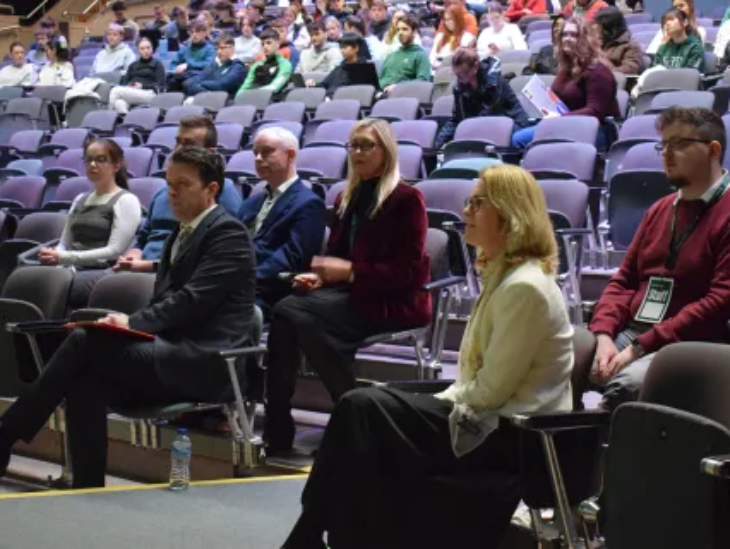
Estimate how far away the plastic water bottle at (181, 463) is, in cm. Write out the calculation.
Edges: (182, 428), (179, 490)
True size ≈ 18.5 cm
Apparent size = sqrt((182 - 179)^2 + (490 - 428)^2) = 62 px
Focal length ≈ 1150 px
Depth = focal length * true size / apparent size = 1150 * 18.5 / 62 = 343.1 cm
